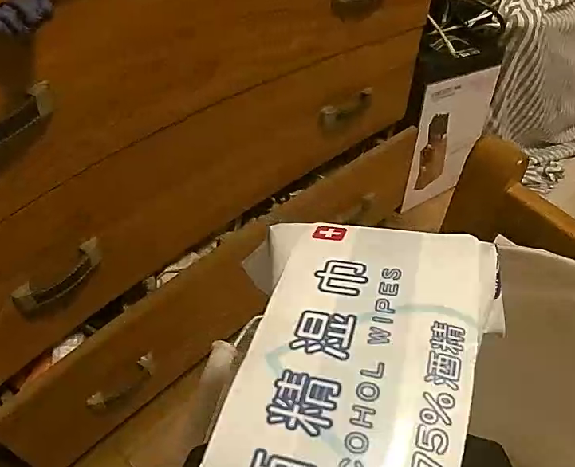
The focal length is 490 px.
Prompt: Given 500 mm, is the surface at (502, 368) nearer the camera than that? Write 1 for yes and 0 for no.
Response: 1

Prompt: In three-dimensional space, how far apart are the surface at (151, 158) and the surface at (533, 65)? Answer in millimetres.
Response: My estimate is 776 mm.

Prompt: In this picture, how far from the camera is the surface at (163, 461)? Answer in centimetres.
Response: Roughly 62.1 cm from the viewpoint.

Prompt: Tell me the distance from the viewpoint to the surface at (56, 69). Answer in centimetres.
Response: Approximately 33.6 cm.

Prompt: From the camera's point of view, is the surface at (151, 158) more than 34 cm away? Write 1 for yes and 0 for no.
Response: 1

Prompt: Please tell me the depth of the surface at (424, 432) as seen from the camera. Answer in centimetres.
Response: 7.6 cm from the camera.

